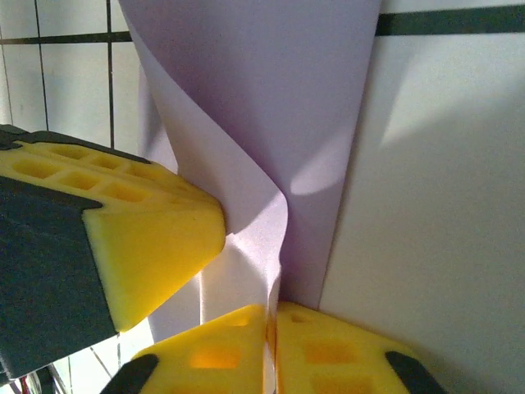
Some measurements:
Need the left-right offset of the tile at (75,67) wrt the fingertips. Answer in a sentence. Answer: To be in line with the tile at (75,67), the fingertips should slide 10.0 centimeters left.
In the approach direction, what's the distance between the fingertips and the tile at (75,67)? Answer in a sentence. Answer: Along the gripper's pointing direction, the tile at (75,67) lies ahead of the fingertips by 11.3 centimeters.
Vertically, in the tool's frame, how far is it from the tool tip's line to the tile at (75,67)? Answer in a sentence. Answer: In the tool frame, the tile at (75,67)'s up/down displacement from the approach line is 6.0 centimeters up.
